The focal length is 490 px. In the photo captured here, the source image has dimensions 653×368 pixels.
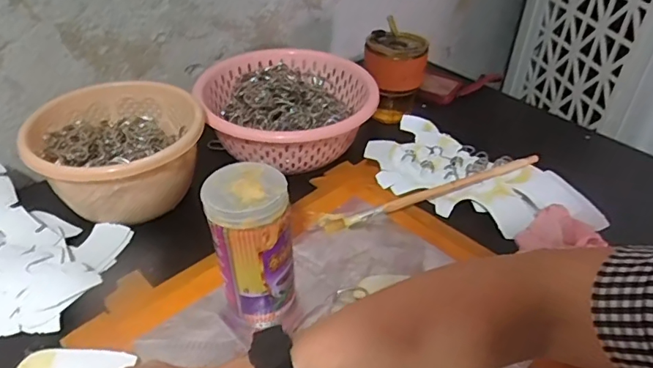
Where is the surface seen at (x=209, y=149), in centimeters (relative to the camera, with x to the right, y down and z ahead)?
(-15.4, -4.6, 64.7)

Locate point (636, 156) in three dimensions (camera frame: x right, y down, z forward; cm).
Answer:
(39.6, -3.5, 63.0)

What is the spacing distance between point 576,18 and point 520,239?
46.7 cm

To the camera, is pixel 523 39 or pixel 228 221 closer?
pixel 228 221

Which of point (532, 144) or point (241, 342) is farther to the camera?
point (532, 144)

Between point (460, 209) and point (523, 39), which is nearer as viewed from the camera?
point (460, 209)

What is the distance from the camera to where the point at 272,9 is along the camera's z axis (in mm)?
677

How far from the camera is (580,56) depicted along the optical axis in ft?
2.612

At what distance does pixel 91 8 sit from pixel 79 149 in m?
0.158

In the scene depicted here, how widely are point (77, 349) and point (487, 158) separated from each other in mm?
482

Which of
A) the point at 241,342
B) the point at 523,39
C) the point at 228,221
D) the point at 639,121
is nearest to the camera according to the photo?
the point at 228,221

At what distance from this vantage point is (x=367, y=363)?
302 millimetres

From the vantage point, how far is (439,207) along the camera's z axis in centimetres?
56.0

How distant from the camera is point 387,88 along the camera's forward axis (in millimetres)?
662

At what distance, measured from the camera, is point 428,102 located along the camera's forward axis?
71.6cm

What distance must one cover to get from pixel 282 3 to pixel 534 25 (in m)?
0.454

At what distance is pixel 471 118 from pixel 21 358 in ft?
1.972

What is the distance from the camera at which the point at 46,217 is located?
524mm

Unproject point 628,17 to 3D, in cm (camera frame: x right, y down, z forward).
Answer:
(43.0, -23.6, 70.2)

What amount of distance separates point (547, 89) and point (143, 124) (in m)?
0.685

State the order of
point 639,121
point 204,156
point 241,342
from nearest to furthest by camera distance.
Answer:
point 241,342, point 204,156, point 639,121

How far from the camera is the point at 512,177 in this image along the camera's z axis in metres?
0.565

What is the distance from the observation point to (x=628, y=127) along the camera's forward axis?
77.6 centimetres
